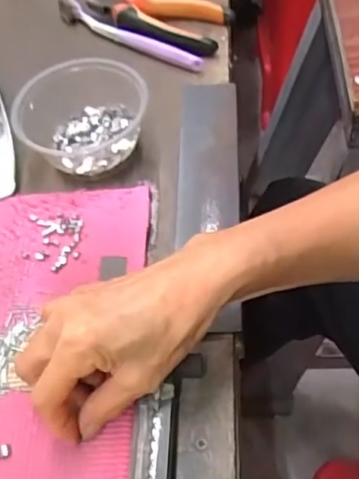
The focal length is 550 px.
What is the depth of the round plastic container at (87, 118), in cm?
45.7
